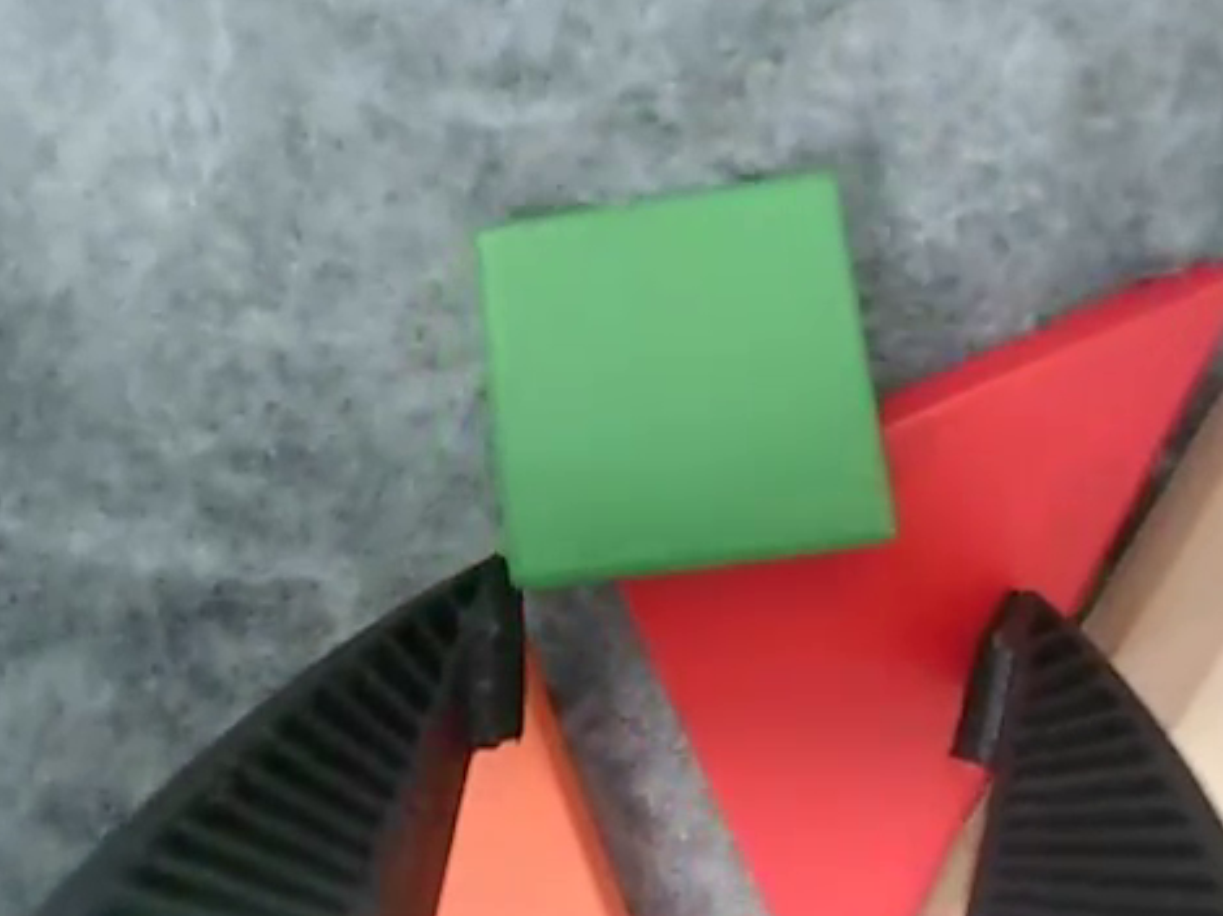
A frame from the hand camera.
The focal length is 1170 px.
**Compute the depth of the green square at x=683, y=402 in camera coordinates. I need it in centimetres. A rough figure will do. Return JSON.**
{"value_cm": 11}

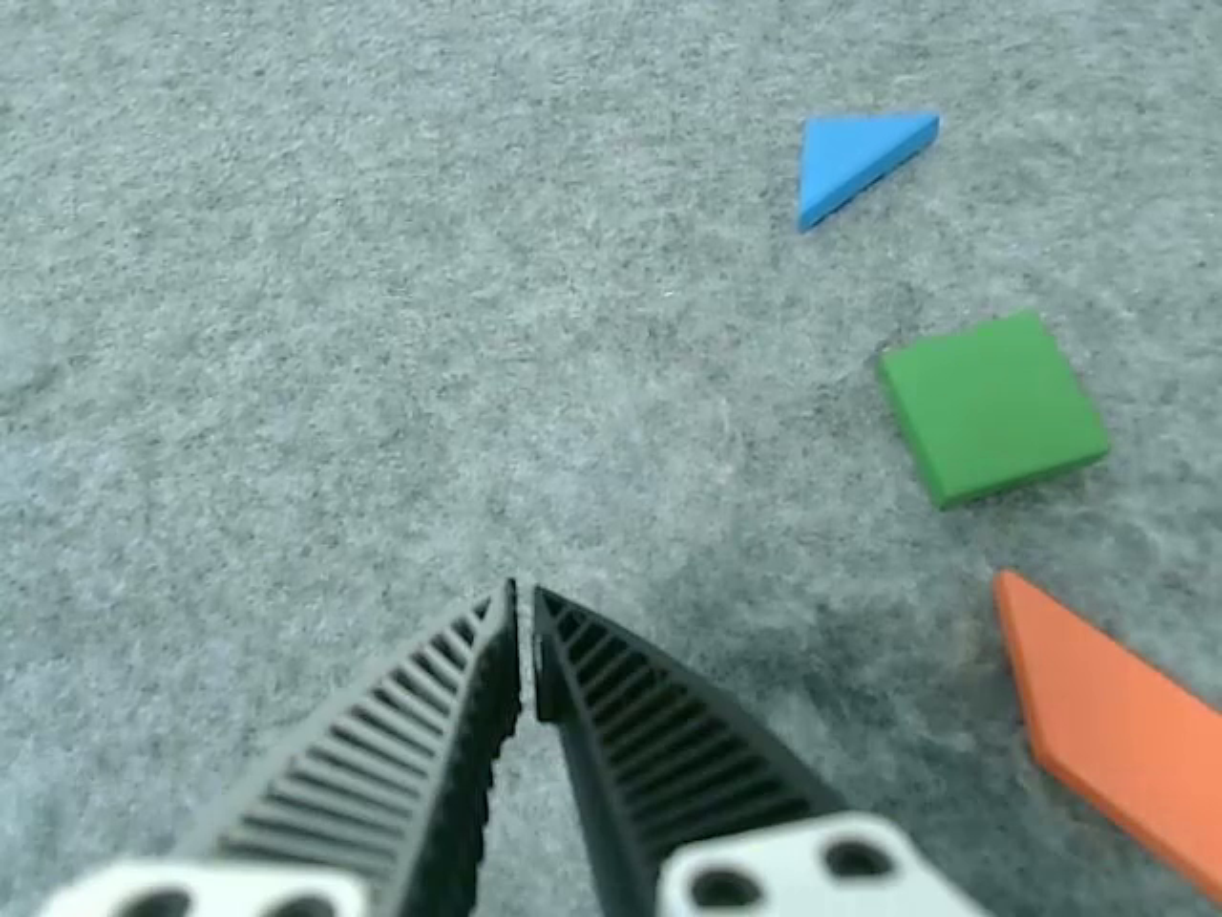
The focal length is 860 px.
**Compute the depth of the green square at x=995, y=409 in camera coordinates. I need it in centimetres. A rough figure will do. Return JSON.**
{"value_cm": 18}

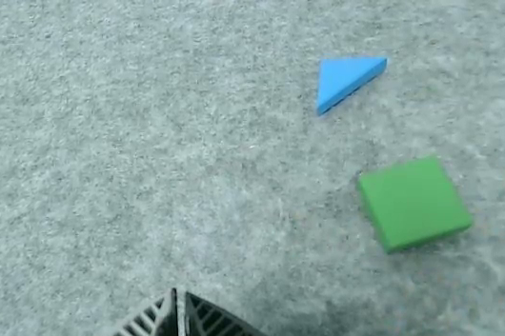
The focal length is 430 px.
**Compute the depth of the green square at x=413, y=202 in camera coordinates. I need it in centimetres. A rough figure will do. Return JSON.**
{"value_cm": 18}

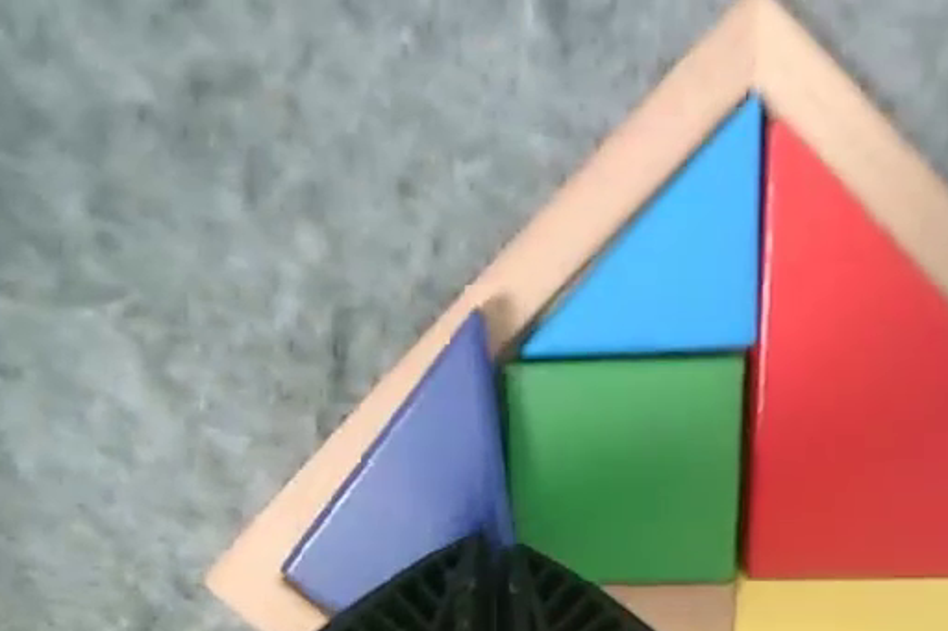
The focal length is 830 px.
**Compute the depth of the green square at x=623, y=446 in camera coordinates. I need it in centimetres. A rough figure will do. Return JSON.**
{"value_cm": 13}

